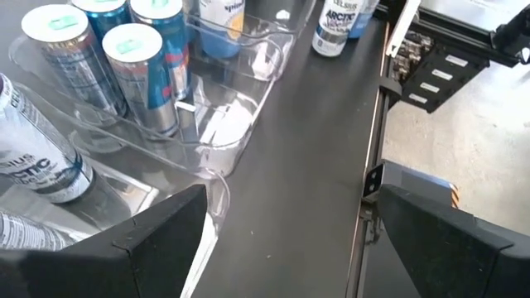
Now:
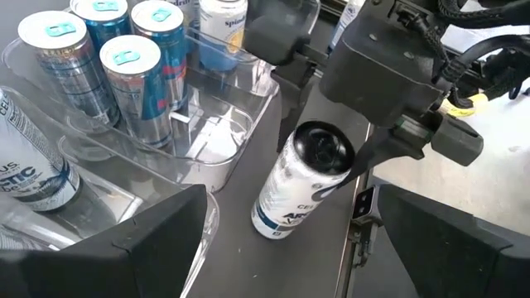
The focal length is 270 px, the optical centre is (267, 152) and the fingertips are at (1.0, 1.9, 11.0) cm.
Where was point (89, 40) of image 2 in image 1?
[91, 31]
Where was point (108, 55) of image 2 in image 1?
[110, 44]
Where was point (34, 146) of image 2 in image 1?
[46, 137]
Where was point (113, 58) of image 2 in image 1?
[116, 47]
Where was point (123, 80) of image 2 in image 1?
[127, 69]
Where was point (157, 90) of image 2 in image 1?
[161, 78]
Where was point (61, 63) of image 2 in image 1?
[66, 56]
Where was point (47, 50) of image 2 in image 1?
[52, 44]
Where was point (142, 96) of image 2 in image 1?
[147, 84]
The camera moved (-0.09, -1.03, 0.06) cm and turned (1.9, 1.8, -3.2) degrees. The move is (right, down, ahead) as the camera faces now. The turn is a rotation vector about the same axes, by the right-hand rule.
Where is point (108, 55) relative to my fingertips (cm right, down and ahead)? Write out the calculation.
In image 1: (110, 44)
Lens distortion: small
Corrected for the turn = (110, 44) rotated by (-1.9, -1.8, 3.2) degrees = (107, 44)
Parallax in y = 44 - 55 = -11 px
Pixels from centre = 44 - 152 = -108 px
Depth = (focal length * move down - pixels from centre * move ahead) / parallax = (270 * (-1.03) - (-108) * 0.06) / (-11) = (-278.1 - (-6.48)) / (-11) = -271.62 / (-11) = 24.7 cm
Right of the camera: about -14.8 cm
Down from the camera: about -9.0 cm
From the fingertips = (right, down, depth) - fingertips = (-14.8, -9.0, 24.7) - (1.0, 1.9, 11.0) = (-15.8, -10.9, 13.7) cm
Between the fingers? no
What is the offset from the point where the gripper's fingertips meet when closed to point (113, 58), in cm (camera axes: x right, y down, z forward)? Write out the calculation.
In image 1: (116, 47)
Lens distortion: small
Corrected for the turn = (116, 47) rotated by (-1.9, -1.8, 3.2) degrees = (113, 47)
Parallax in y = 47 - 58 = -11 px
Pixels from centre = 47 - 152 = -105 px
Depth = (focal length * move down - pixels from centre * move ahead) / parallax = (270 * (-1.03) - (-105) * 0.06) / (-11) = (-278.1 - (-6.3)) / (-11) = -271.8 / (-11) = 24.7 cm
Right of the camera: about -14.2 cm
Down from the camera: about -8.7 cm
From the fingertips = (right, down, depth) - fingertips = (-14.2, -8.7, 24.7) - (1.0, 1.9, 11.0) = (-15.2, -10.6, 13.7) cm
Between the fingers? no
